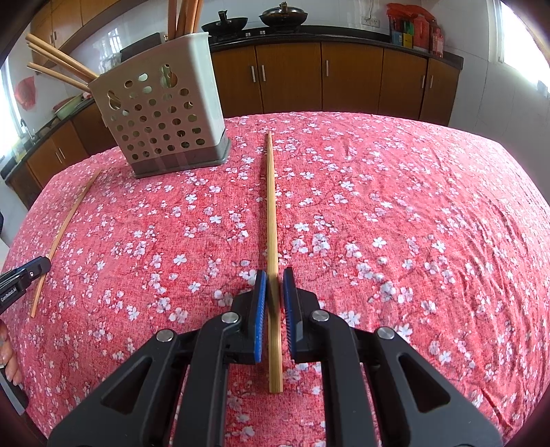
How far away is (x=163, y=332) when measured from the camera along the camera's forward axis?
0.065 meters

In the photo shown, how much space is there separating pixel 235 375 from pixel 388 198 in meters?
0.182

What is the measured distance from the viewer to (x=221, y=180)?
20.5 cm

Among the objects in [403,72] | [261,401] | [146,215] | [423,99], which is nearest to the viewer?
[261,401]

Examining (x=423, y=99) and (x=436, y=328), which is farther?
(x=423, y=99)

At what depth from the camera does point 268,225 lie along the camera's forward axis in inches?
6.14

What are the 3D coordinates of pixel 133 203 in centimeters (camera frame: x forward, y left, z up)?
(19.9, 15.8, 2.2)

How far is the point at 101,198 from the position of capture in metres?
0.218

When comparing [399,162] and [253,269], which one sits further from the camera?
[399,162]

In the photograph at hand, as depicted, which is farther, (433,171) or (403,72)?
(403,72)

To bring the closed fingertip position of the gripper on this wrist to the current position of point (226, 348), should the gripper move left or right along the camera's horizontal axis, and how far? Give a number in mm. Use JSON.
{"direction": "left", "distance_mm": 18}

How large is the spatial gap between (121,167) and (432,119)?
193.5 centimetres

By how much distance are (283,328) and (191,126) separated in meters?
0.196

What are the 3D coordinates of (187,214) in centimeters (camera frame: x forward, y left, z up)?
(17.7, 7.7, 0.8)

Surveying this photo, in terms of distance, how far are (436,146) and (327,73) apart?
3.709ft

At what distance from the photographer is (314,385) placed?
8.8 cm

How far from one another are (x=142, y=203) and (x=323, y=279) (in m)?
0.194

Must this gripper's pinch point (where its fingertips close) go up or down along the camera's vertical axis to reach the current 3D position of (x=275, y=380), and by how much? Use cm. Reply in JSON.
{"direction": "down", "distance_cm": 4.6}

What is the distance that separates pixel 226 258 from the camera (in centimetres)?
14.5

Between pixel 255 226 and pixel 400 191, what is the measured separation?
13.9 centimetres

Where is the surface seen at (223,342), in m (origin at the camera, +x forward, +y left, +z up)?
(0.065, 0.018, -0.042)

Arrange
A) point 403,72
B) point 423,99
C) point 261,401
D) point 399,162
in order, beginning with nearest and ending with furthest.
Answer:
1. point 261,401
2. point 399,162
3. point 403,72
4. point 423,99

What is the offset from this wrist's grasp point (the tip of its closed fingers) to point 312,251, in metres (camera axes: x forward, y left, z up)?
(0.014, -0.025, 0.018)

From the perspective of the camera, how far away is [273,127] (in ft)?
0.894

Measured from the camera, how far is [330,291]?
0.405 feet

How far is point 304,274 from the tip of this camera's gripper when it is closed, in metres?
0.019

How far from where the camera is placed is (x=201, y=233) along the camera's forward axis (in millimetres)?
162
